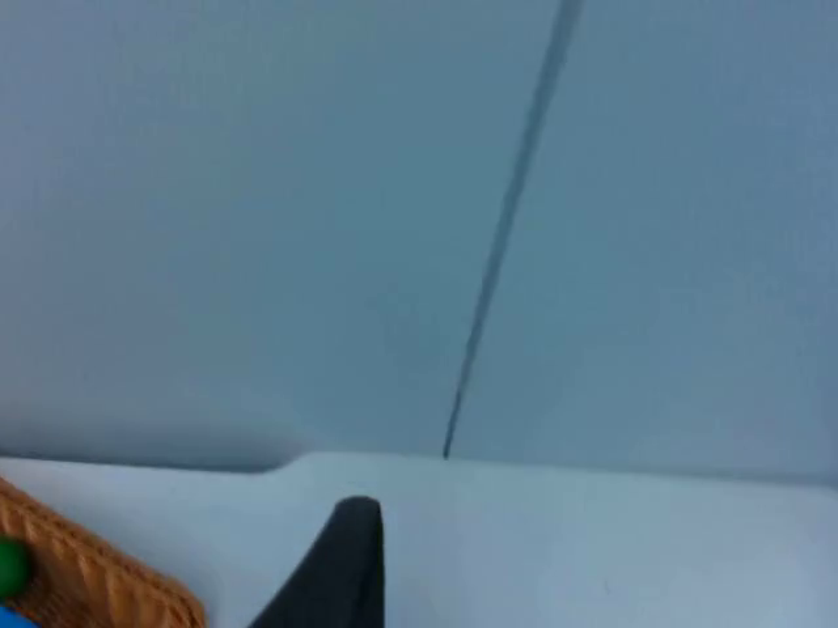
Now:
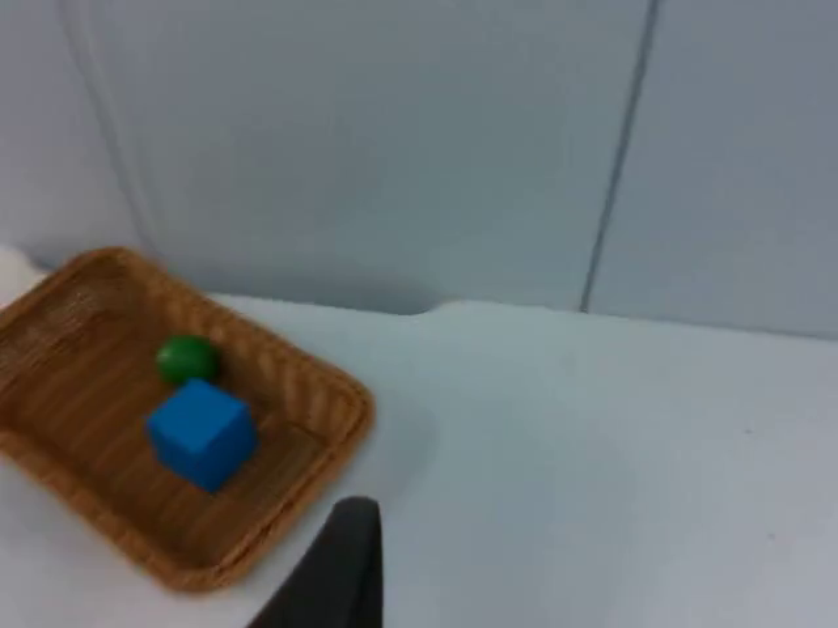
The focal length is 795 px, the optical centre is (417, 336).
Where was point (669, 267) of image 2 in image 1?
[526, 422]
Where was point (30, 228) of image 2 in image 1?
out of view
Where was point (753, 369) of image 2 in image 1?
[611, 518]
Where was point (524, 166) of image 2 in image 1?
[370, 340]
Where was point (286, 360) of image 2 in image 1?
[106, 568]
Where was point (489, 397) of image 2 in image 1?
hidden
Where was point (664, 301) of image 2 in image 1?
[523, 449]
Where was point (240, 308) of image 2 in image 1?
[64, 475]
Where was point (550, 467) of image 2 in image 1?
out of view
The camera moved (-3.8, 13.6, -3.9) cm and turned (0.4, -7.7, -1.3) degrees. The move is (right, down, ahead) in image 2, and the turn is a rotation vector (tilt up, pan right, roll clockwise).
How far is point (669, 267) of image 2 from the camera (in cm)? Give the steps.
Same point in image 1: (526, 422)
Lens distortion: small
With the camera's turn undone = (526, 422) rotated by (-0.4, 7.7, 1.3) degrees = (636, 434)
Disparity in y = 434 - 267 = 167 px
Pixels from centre = 434 - 336 = 98 px
Depth = (focal length · move down - pixels from centre · move ahead) / disparity = (795 · 13.6 - 98 · (-3.9)) / 167 = (10812 - (-382.2)) / 167 = 11194.2 / 167 = 67.0 cm
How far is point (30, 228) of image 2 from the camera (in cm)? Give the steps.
Same point in image 1: out of view, so can't triangulate
Estimated depth ≈ 70.8 cm
